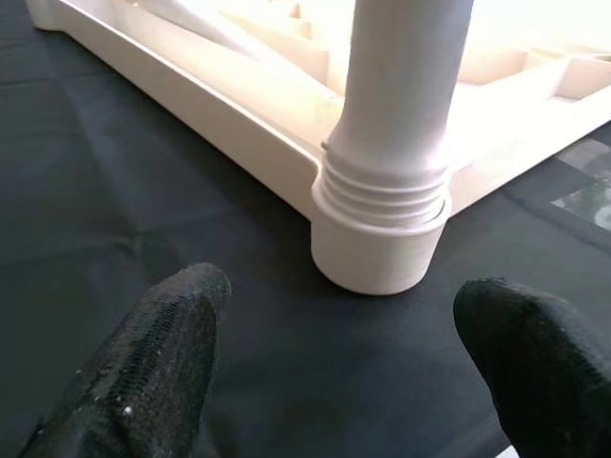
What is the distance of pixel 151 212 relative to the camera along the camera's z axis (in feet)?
0.711

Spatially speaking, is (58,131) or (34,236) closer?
(34,236)

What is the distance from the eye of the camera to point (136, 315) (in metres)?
0.072

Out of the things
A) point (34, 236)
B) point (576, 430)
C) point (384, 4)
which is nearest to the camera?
point (576, 430)

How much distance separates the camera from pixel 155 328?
70 mm

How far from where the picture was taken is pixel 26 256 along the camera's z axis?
0.187m

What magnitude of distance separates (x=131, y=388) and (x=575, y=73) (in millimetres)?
434

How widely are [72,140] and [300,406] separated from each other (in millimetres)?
222

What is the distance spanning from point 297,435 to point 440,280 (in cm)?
9.4

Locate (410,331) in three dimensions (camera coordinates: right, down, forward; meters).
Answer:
(0.040, 0.039, 0.166)

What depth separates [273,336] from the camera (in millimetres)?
160

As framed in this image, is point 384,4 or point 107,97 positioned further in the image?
point 107,97

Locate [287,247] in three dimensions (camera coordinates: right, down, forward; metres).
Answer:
(-0.008, 0.008, 0.200)

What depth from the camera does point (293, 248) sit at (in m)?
0.200

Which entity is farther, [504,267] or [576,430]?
[504,267]

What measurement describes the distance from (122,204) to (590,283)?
0.749 ft

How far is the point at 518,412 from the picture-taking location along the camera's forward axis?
7.8cm

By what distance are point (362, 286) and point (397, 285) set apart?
0.014m

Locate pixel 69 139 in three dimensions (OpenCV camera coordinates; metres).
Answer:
(-0.144, -0.055, 0.271)

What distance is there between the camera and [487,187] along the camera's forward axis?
241mm

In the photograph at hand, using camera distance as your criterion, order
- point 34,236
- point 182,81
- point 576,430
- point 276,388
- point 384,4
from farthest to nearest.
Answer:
point 182,81, point 34,236, point 276,388, point 384,4, point 576,430

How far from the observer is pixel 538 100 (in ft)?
1.159

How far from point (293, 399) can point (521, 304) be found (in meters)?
0.088
